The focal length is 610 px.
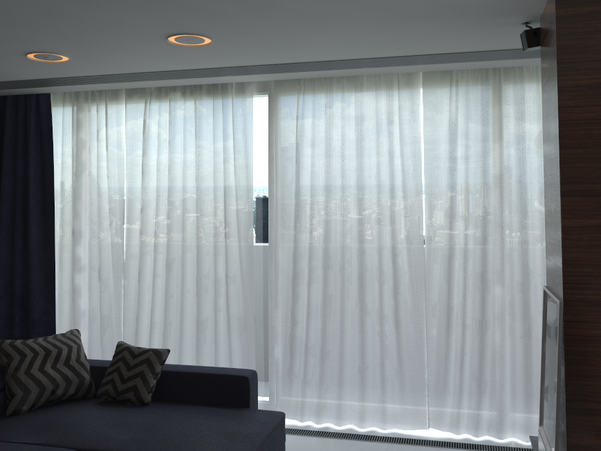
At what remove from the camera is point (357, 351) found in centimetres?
452

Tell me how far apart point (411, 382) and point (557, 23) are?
2.75 meters

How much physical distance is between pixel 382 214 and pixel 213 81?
1.62 m

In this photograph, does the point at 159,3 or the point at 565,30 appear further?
the point at 159,3

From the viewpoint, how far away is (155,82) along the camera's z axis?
461 centimetres

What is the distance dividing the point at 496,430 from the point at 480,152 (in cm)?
190

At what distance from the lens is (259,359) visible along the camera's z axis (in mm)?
4865

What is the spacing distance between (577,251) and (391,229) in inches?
75.1

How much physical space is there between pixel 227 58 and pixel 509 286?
8.06ft

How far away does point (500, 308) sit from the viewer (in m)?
4.24

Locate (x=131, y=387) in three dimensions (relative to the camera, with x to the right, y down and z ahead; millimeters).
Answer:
(-1098, 1045, 4080)

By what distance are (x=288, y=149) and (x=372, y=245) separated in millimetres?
949

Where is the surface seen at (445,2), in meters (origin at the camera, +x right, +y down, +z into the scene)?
(0.67, -1.04, 2.76)

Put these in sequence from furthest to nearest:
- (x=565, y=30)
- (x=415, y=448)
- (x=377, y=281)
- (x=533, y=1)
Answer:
(x=377, y=281) > (x=415, y=448) > (x=533, y=1) > (x=565, y=30)

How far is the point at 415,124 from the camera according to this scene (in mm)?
4328

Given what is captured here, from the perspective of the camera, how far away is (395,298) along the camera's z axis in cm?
438

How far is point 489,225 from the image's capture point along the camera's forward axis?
4.22 metres

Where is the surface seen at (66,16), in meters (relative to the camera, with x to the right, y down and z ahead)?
(-1.16, -1.03, 2.98)

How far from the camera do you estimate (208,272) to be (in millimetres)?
4863

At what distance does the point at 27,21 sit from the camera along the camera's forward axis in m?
3.04

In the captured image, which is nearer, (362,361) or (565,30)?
(565,30)

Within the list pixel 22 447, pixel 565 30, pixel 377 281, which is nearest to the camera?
pixel 565 30
